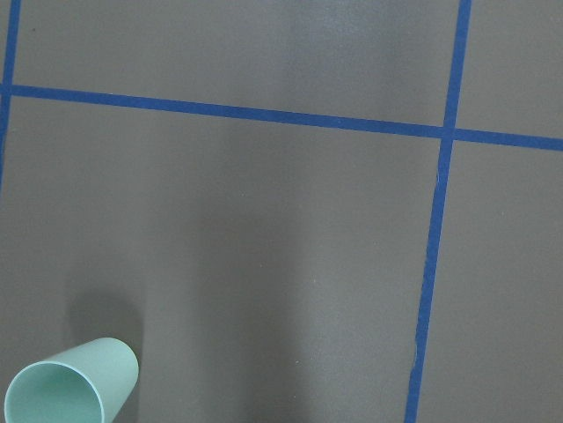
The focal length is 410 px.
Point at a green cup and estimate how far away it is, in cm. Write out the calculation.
Location: (54, 397)
Edge pixels: (12, 380), (136, 380)
Span in pixels = 136 - 12 = 124 px
Physical span ≈ 9.5 cm
Depth = focal length * physical span / span in pixels = 410 * 9.5 / 124 = 31.4 cm
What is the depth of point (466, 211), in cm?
34.4
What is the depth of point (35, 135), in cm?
37.4
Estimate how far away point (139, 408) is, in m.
0.371
